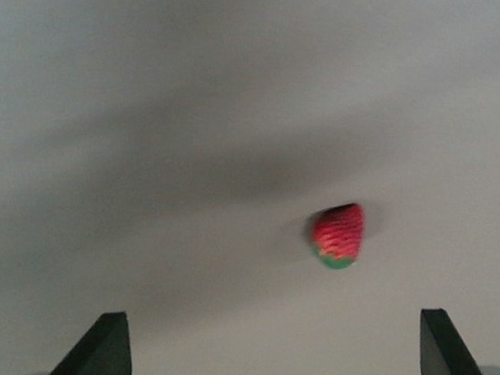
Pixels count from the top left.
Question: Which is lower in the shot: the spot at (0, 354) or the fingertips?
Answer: the spot at (0, 354)

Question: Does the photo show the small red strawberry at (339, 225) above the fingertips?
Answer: yes

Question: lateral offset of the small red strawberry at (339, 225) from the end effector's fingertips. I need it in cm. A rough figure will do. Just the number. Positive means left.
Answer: -3

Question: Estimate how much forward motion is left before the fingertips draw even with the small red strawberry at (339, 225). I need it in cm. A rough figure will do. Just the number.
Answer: 13

